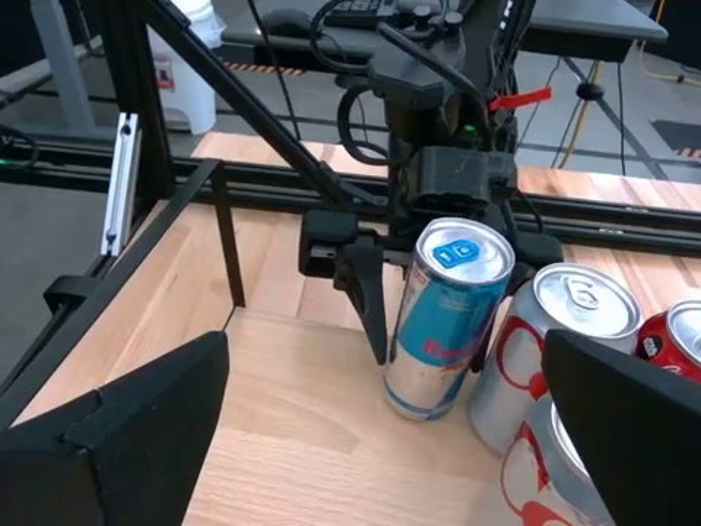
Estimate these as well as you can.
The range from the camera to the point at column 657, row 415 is 73 millimetres.
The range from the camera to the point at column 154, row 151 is 525 millimetres.
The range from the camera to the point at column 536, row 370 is 244 millimetres.
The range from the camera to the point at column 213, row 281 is 467 millimetres.
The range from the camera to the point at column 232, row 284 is 370 millimetres.
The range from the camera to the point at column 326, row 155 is 672 millimetres.
